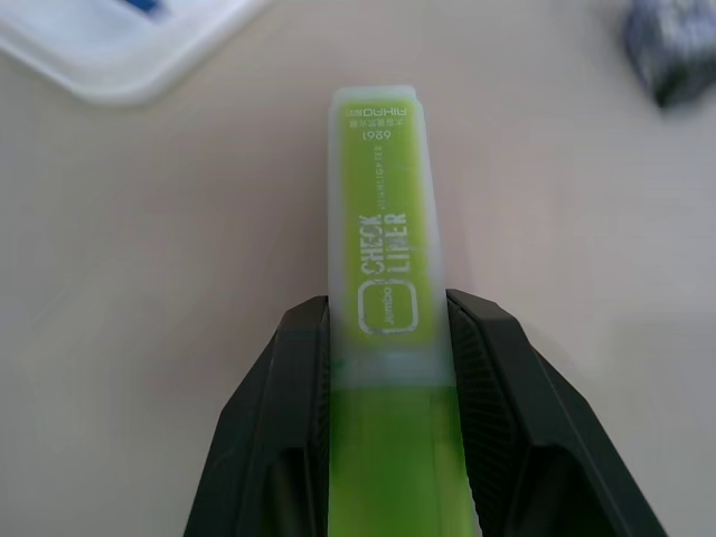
the spot at pixel (423,317) distance from the spot at pixel (326,371) (cm) ... 2.3
the spot at pixel (430,177) depth (from camera) (cm) ... 10.3
measured depth of the spot at pixel (345,373) (cm) ... 8.2
camera-to-spot at pixel (462,501) distance (cm) ... 7.6
distance between the spot at pixel (345,373) and the spot at pixel (462,501) (cm) ... 3.0
